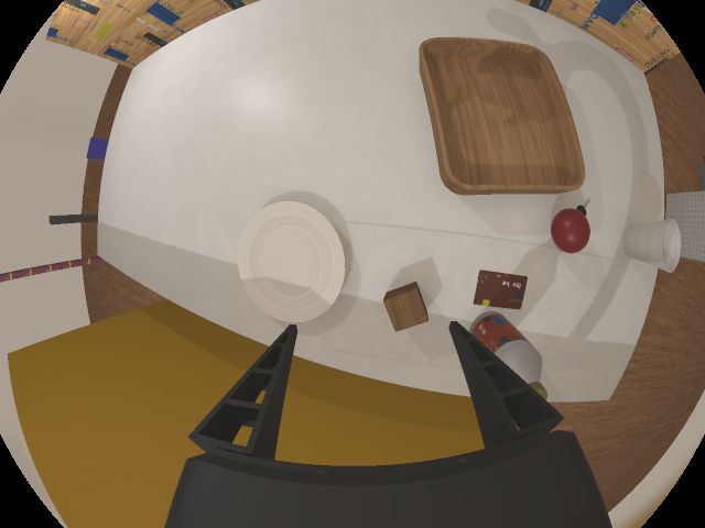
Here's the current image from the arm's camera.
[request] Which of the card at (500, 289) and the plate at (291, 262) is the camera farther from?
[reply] plate
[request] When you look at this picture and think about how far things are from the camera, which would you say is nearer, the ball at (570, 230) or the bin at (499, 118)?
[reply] ball
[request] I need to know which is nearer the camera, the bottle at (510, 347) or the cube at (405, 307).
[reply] bottle
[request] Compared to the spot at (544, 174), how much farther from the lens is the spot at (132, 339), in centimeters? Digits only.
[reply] 39.3
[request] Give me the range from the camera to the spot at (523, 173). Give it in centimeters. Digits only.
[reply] 29.0
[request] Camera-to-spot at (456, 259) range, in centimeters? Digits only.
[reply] 33.5
